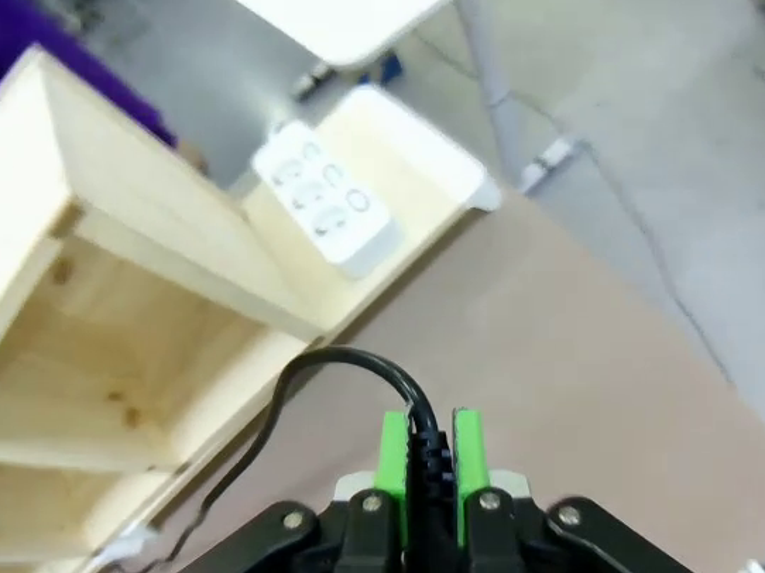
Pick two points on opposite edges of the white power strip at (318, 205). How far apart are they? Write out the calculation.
True size ≈ 6.5 cm
Opposite edges: (300, 225), (349, 175)
Size in pixels = √((349 - 300)² + (225 - 175)²) = 70 px
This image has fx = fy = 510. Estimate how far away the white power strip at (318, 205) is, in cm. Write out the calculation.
Distance from the camera = focal length · true size / size in pixels = 510 · 6.5 / 70 = 47.4 cm
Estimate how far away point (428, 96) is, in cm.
170.5
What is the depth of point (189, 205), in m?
0.366
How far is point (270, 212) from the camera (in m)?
0.524
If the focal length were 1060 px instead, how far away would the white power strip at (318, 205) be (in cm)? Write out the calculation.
Distance from the camera = focal length · true size / size in pixels = 1060 · 6.5 / 70 = 98.4 cm
